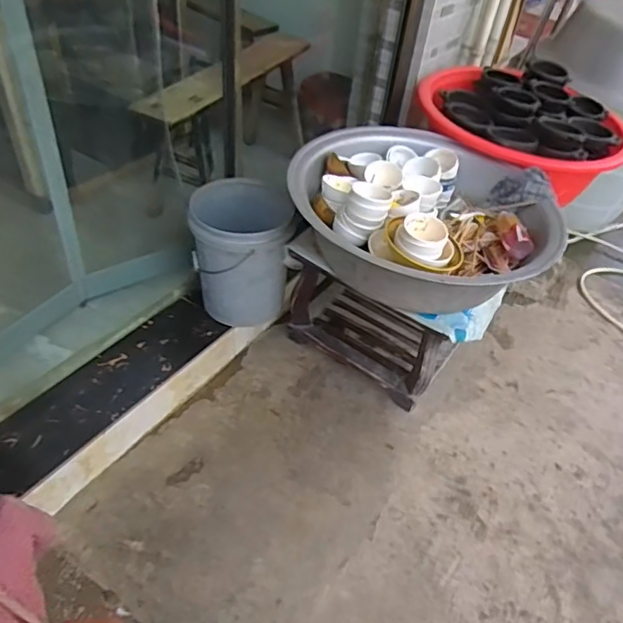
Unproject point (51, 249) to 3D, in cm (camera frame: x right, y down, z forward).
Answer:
(-98.6, -22.6, 213.7)

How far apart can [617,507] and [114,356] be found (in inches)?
64.22

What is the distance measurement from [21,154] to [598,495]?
217.6 cm

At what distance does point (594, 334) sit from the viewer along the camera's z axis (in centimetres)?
218.7

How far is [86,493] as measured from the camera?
4.870ft

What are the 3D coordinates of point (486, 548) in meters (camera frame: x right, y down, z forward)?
(0.511, 0.692, 1.490)

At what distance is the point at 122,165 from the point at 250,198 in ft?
2.04

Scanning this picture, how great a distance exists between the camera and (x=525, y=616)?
53.21 inches

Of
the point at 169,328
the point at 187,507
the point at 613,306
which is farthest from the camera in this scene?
the point at 613,306

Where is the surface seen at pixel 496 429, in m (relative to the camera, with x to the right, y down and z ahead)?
(0.648, 0.414, 1.802)

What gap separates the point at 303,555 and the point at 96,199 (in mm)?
1395

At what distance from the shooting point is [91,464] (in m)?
1.47

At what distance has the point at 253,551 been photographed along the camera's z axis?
1.43 metres

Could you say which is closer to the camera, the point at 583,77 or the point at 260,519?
the point at 260,519

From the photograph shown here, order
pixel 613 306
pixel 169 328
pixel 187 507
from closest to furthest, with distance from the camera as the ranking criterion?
1. pixel 187 507
2. pixel 169 328
3. pixel 613 306

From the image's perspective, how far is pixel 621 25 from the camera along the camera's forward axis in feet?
7.17

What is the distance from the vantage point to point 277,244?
5.251 ft

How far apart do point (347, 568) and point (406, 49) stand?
1791mm

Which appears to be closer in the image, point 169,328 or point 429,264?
point 429,264

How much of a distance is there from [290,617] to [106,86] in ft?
5.45

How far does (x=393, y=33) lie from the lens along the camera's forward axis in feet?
6.84

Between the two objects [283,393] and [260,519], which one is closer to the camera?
[260,519]

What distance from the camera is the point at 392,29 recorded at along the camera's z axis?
208.3 cm
